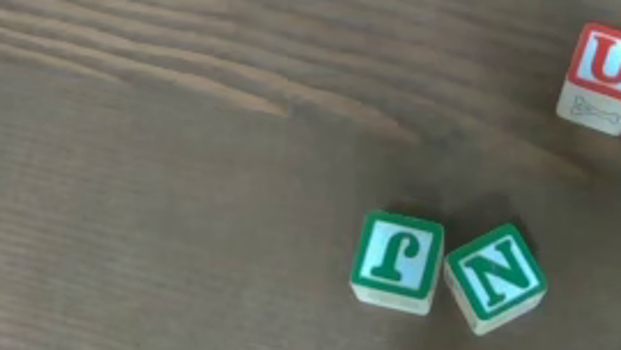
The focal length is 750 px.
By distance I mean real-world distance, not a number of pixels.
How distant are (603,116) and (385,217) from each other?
0.338 feet

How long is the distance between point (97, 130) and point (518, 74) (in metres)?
0.187

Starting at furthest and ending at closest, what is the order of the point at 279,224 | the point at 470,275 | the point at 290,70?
the point at 290,70, the point at 279,224, the point at 470,275

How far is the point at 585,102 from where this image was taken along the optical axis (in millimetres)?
297

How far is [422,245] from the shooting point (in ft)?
0.903

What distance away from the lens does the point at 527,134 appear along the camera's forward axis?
1.037 ft

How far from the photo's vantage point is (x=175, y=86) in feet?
1.155

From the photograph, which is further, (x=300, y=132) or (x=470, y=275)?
(x=300, y=132)

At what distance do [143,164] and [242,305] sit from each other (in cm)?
7.8

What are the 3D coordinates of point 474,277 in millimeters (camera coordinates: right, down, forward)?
(60, 37, 267)

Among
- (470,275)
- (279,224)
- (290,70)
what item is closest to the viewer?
(470,275)

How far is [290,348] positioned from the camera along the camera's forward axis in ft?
0.983

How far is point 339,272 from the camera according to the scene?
1.010 feet

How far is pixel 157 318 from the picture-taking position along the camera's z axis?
314mm

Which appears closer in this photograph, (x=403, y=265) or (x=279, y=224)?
(x=403, y=265)

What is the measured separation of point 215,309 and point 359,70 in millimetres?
122

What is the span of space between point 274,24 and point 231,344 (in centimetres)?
14.6

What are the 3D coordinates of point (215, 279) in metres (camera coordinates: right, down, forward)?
(-0.038, 0.044, 0.316)

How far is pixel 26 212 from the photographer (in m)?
0.341

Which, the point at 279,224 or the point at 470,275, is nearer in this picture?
the point at 470,275

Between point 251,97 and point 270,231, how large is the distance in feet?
0.206

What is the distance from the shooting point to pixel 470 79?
33.0cm

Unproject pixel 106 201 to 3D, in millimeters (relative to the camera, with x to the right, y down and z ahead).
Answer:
(-84, 12, 337)
